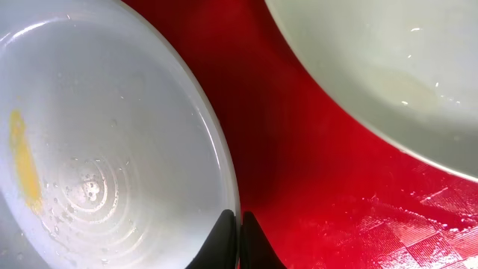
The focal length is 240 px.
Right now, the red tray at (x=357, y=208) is 4.9 centimeters from the gripper tips.
